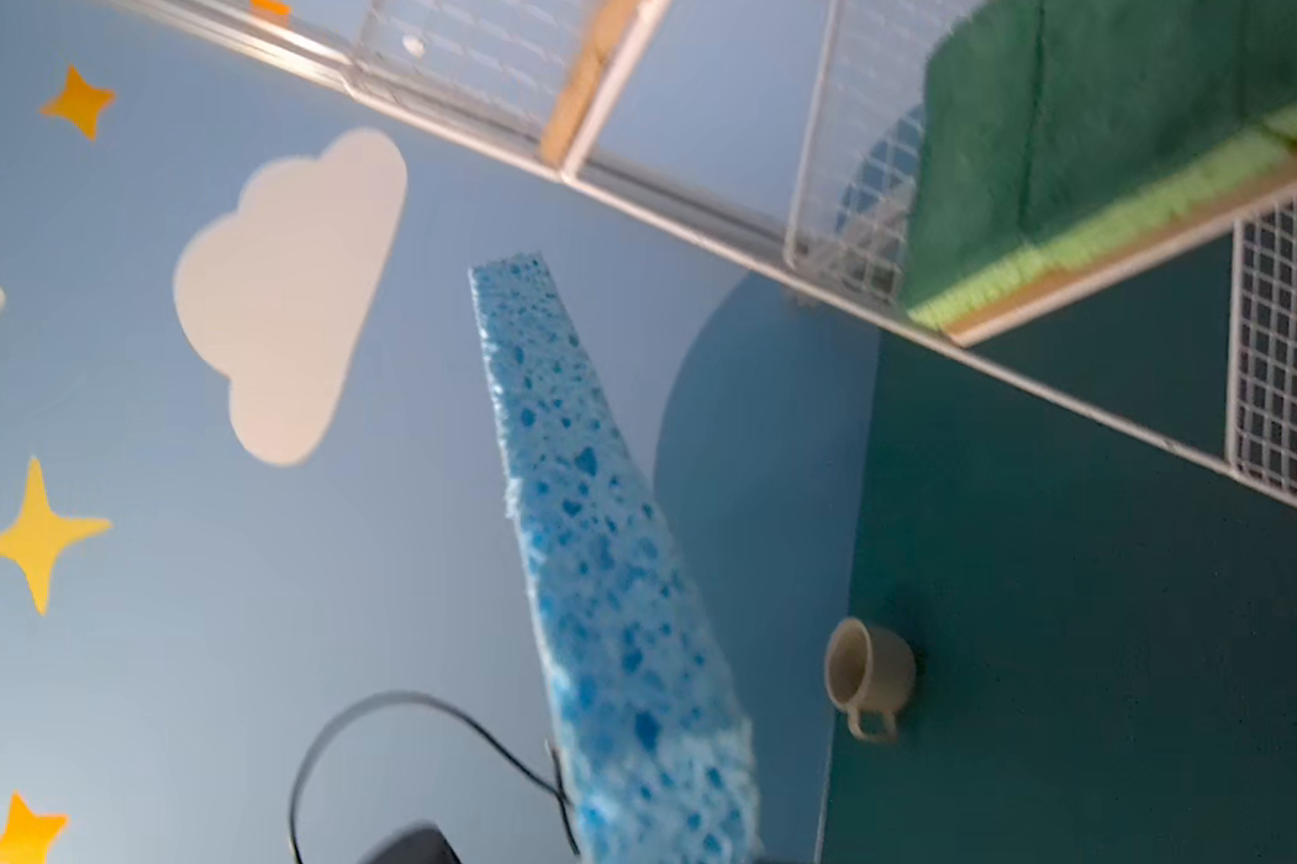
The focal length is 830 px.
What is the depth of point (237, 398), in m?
0.723
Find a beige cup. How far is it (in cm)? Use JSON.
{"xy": [874, 672], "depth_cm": 65.3}
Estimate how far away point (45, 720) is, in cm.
64.2
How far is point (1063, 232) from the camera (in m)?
0.254
